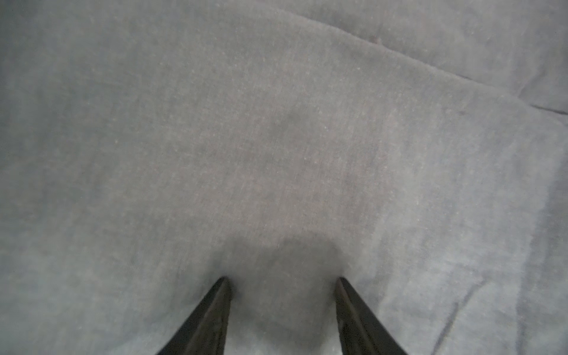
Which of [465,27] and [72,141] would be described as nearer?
[72,141]

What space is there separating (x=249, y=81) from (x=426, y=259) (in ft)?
0.407

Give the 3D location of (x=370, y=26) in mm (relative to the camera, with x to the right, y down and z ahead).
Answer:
(47, -76, 107)

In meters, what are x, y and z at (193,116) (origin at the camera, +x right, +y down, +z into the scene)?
(-0.044, -0.028, 0.097)

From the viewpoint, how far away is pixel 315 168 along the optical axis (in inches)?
3.99

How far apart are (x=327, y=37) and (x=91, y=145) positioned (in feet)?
0.411

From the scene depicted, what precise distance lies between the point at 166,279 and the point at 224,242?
3.1 centimetres

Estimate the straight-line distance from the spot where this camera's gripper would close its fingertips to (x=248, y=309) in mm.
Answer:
18

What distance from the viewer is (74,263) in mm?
89

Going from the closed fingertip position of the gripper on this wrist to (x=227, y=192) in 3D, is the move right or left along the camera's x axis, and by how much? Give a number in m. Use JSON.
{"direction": "left", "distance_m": 0.026}

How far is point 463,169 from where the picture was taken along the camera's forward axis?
106 mm

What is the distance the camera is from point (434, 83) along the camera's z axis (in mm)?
108

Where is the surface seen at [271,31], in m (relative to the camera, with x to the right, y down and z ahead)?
(-0.006, -0.070, 0.102)

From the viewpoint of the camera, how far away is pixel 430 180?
10.4 centimetres

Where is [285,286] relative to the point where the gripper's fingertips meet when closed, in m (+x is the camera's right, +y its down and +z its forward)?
(0.002, -0.001, 0.004)

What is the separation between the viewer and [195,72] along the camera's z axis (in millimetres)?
98

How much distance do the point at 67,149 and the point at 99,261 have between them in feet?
0.164

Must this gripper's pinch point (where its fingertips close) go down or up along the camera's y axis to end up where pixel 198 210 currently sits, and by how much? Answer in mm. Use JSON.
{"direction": "up", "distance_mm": 36}

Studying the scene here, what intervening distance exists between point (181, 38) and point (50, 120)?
0.227 ft

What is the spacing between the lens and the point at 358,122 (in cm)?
10.4

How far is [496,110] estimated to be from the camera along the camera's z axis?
110 millimetres

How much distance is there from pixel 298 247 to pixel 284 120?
0.196ft

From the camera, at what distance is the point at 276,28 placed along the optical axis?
103 millimetres

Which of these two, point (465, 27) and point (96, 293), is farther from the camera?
point (465, 27)
